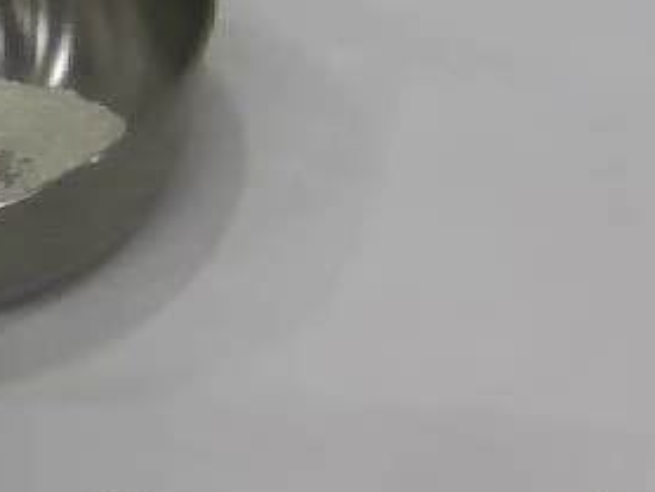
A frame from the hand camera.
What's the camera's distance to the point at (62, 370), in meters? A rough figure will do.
0.42m
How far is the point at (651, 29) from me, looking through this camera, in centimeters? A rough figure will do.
53cm
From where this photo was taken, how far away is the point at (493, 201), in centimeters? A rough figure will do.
46cm
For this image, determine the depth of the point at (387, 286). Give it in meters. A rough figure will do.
0.44m
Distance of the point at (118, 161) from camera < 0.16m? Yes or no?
no
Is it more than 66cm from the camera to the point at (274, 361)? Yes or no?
no
